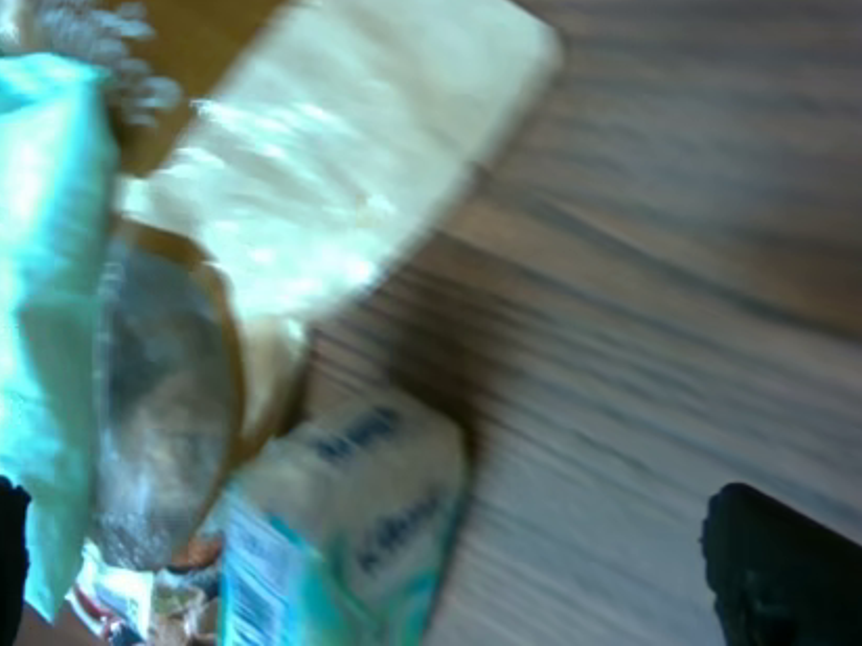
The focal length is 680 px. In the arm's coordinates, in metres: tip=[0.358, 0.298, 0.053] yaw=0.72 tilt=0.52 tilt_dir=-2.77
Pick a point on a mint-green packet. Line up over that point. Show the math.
Mint-green packet: pixel (24, 155)
Going straight down, the gripper lands at: (516, 368)
Gap right in the picture: about -0.068 m
Gap up in the picture: about 0.047 m
Picture right, in the arm's axes = (cos(yaw), sin(yaw)) = (cos(0.72), sin(0.72)) = (0.752, 0.659)
Picture up, in the arm's axes = (-sin(yaw), cos(yaw)) = (-0.659, 0.752)
Move = gap right * picture right + gap up * picture up = -0.068 * (0.752, 0.659) + 0.047 * (-0.659, 0.752) = (-0.082, -0.009) m
Target = tip + move = (0.358, 0.298) + (-0.082, -0.009) = (0.276, 0.289) m
Length of the move = sqrt((-0.082)^2 + (-0.009)^2) = 0.082 m
Lined up before moving (within 0.02 m)? 0.082 >= 0.02, so no
